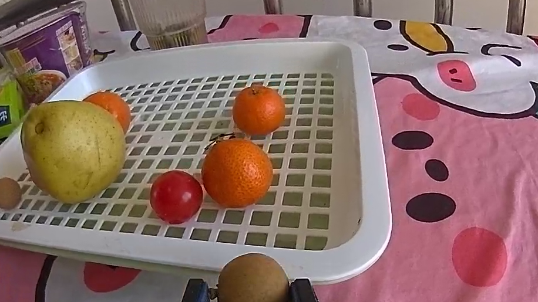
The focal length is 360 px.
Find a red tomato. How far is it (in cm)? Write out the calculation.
Position in the image: (174, 193)
Edges: (157, 215), (194, 177)
Apparent span = sqrt((194 - 157)**2 + (215 - 177)**2) = 53 px
True span ~ 2.9 cm
Distance = focal length * true span / apparent span = 360 * 2.9 / 53 = 19.7 cm
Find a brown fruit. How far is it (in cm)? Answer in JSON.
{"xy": [252, 282], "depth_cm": 11.4}
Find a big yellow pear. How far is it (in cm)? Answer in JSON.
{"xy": [72, 142], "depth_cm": 19.3}
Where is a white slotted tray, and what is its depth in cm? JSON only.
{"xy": [323, 216], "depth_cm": 19.3}
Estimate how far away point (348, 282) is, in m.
0.172
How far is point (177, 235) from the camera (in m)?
0.199
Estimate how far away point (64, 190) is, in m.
0.206
